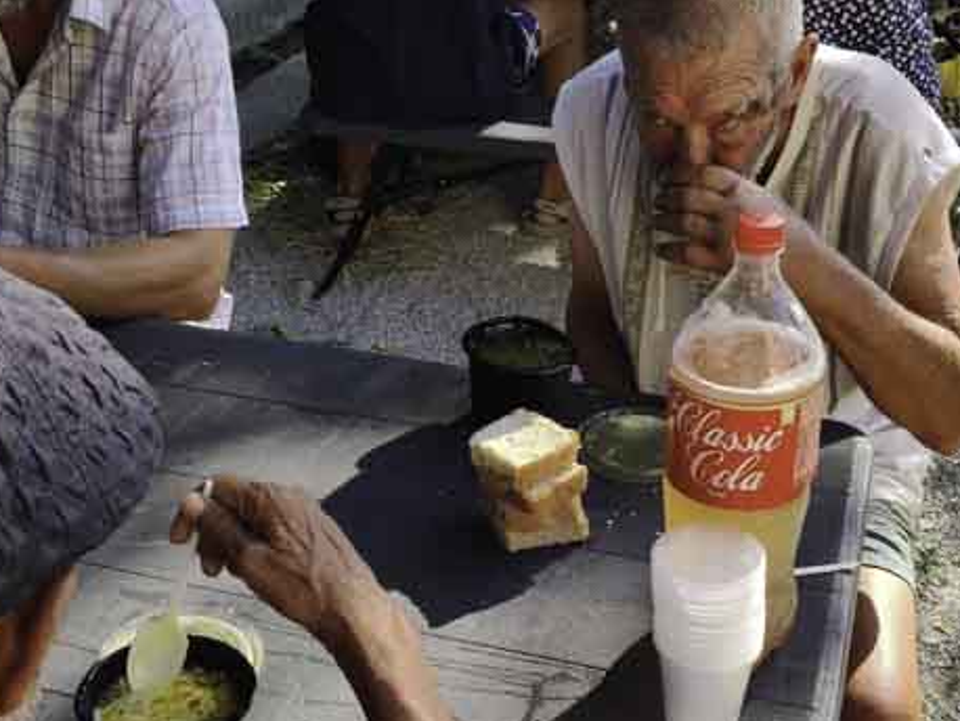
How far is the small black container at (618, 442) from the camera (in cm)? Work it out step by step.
Endpoints: (580, 435), (667, 435)
Real span ≈ 12.0 cm
Apparent span = 667 - 580 = 87 px
Focal length ≈ 1470 px
Distance from the camera = focal length × real span / apparent span = 1470 × 12.0 / 87 = 202.8 cm
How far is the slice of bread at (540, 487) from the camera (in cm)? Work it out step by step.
Endpoints: (481, 493), (588, 475)
Real span ≈ 13.4 cm
Apparent span = √((588 - 481)² + (493 - 475)²) = 109 px
Distance from the camera = focal length × real span / apparent span = 1470 × 13.4 / 109 = 180.7 cm
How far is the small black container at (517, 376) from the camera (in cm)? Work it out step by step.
Endpoints: (466, 369), (574, 369)
Real span ≈ 15.2 cm
Apparent span = 574 - 466 = 108 px
Distance from the camera = focal length × real span / apparent span = 1470 × 15.2 / 108 = 206.9 cm
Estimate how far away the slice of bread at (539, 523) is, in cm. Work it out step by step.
Endpoints: (492, 526), (589, 523)
Real span ≈ 12.3 cm
Apparent span = √((589 - 492)² + (526 - 523)²) = 97 px
Distance from the camera = focal length × real span / apparent span = 1470 × 12.3 / 97 = 186.4 cm
